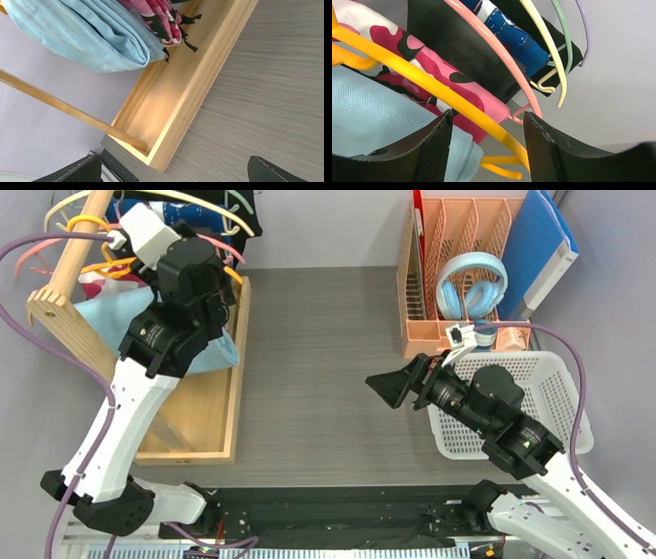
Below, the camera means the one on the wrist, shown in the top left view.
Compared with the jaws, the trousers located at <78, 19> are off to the left.
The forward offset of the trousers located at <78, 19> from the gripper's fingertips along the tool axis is 11.7 inches.
